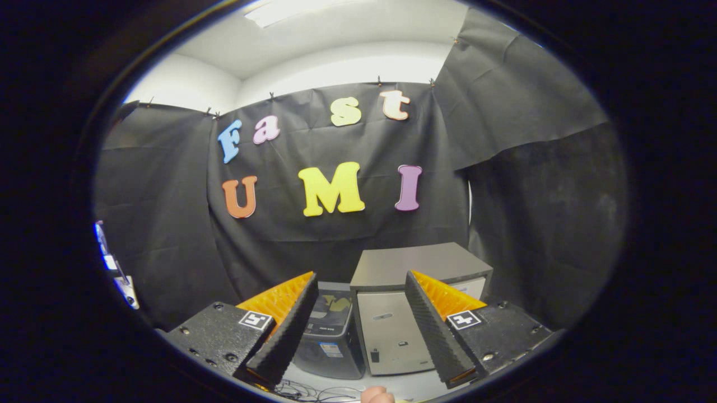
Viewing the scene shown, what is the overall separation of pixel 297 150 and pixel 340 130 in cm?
27.7

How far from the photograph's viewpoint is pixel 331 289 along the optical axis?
0.692 meters

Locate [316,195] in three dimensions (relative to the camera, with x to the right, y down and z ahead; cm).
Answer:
(-25.3, -5.3, 94.2)

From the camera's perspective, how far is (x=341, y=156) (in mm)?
937

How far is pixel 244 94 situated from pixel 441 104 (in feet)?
5.064

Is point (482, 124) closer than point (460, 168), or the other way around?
point (482, 124)

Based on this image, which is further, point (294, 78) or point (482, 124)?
point (294, 78)

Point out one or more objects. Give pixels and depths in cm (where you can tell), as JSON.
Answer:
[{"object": "black cloth wall", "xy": [168, 224]}, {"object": "grey cabinet", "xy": [390, 328], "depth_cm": 36.8}, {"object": "dark washer", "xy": [330, 336], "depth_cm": 42.5}, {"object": "pale tabletop", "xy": [414, 385]}, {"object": "ceiling light", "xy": [291, 8]}]

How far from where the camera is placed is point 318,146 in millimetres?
932

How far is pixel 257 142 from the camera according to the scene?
37.01 inches

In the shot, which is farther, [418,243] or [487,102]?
[418,243]

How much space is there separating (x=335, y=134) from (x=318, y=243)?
0.705 meters

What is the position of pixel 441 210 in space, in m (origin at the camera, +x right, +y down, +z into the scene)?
(0.422, 0.041, 0.922)

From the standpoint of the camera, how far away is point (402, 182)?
3.066ft

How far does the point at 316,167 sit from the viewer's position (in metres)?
0.938

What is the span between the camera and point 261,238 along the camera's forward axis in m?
0.953

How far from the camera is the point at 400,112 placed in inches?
36.14

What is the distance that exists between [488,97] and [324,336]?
3.977ft
